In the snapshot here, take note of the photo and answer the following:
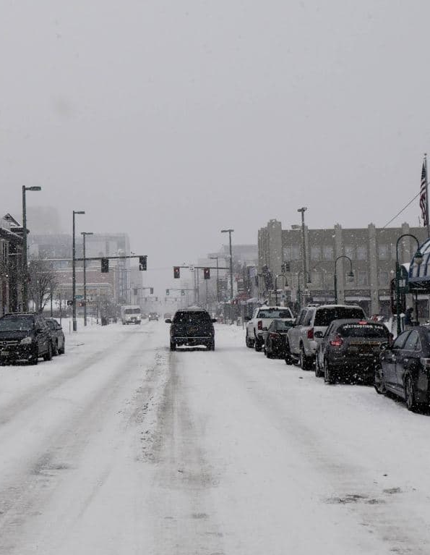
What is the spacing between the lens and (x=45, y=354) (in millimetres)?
30045

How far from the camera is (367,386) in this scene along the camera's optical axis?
19.0 meters

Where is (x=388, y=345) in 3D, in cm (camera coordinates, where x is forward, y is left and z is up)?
(1615, -344, -136)

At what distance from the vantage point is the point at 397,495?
7780 mm

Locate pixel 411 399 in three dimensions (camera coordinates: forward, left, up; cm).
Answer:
(1399, -339, -210)

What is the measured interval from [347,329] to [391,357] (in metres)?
3.76

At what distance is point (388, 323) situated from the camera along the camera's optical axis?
7048 centimetres

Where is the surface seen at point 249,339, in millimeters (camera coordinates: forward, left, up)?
(37259, -1590, -2886)

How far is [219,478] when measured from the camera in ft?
28.2

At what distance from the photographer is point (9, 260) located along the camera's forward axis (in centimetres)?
6158

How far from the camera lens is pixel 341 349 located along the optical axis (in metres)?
19.2

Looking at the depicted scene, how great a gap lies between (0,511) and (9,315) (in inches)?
915

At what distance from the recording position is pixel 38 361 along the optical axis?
97.4ft

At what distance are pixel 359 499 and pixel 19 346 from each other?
71.2 feet

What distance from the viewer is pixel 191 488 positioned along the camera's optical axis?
8.12 metres
